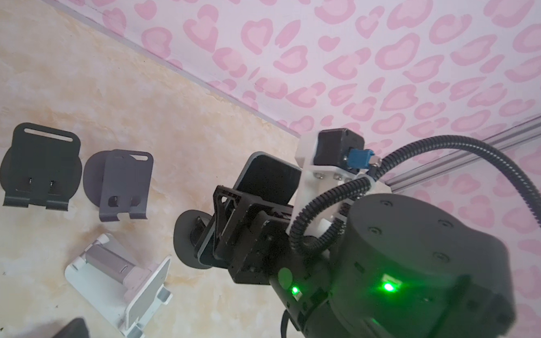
Question: Looking at this photo, what's the depth of point (298, 94), in mm? Answer in a sentence.
Answer: It's roughly 625 mm from the lens.

Question: Report the point-to-point distance between point (18, 280) and point (27, 153). Give it in mm. Answer in a sentence.
Answer: It comes to 124 mm.

Question: Which one is more in the foreground, point (383, 282) or point (180, 148)? Answer in a sentence.
Answer: Point (383, 282) is closest.

Question: Please report how much more distance separates the camera from point (426, 105) than from point (18, 280). Give it in mm. Tell me briefly.
Answer: 455 mm, approximately.

